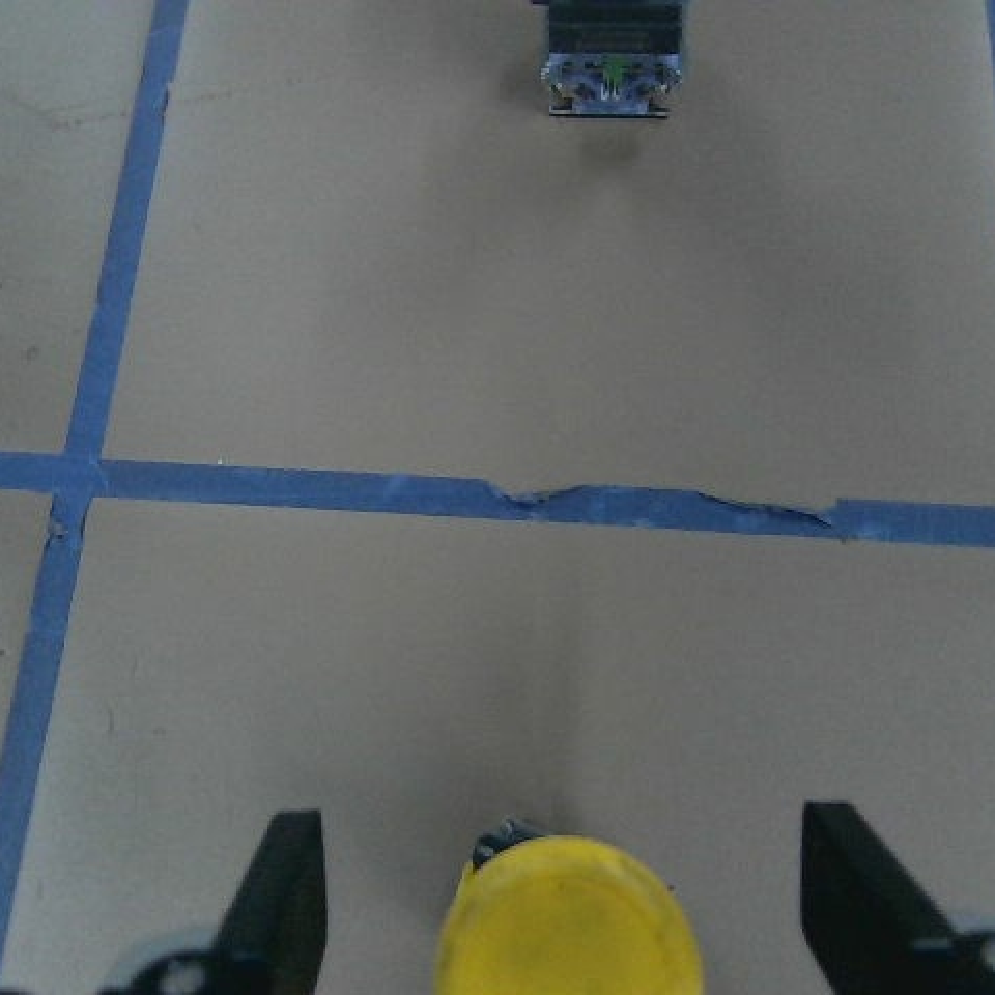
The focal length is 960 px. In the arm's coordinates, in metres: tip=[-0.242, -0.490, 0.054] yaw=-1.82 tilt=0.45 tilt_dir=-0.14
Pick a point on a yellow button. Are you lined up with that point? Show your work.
Yellow button: pixel (564, 948)
Where the gripper would land: (559, 847)
Offset right in the picture: about 0.000 m
Offset up in the picture: about -0.016 m
Picture right, in the arm's axes = (cos(yaw), sin(yaw)) = (cos(-1.82), sin(-1.82)) = (-0.247, -0.969)
Picture up, in the arm's axes = (-sin(yaw), cos(yaw)) = (0.969, -0.247)
Move = offset right * picture right + offset up * picture up = 0.000 * (-0.247, -0.969) + (-0.016) * (0.969, -0.247) = (-0.016, 0.004) m
New position = tip + move = (-0.242, -0.490) + (-0.016, 0.004) = (-0.258, -0.486) m
Distance to move = sqrt((-0.016)^2 + 0.004^2) = 0.016 m
Lined up (within 0.02 m)? 0.016 < 0.02, so yes
